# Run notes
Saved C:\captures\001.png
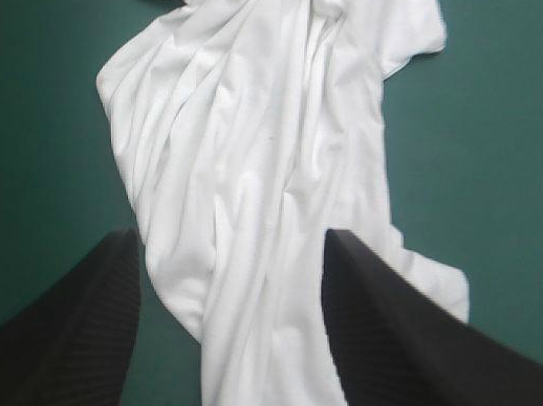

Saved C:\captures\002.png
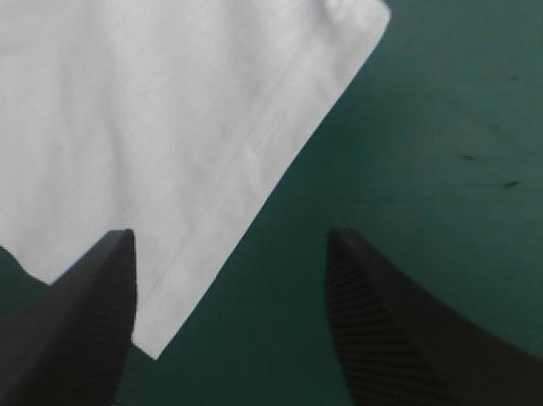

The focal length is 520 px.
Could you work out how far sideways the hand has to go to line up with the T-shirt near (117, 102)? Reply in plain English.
From here, 45 mm to the left.
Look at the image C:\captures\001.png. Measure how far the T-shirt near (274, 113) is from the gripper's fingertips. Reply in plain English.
282 mm, roughly.
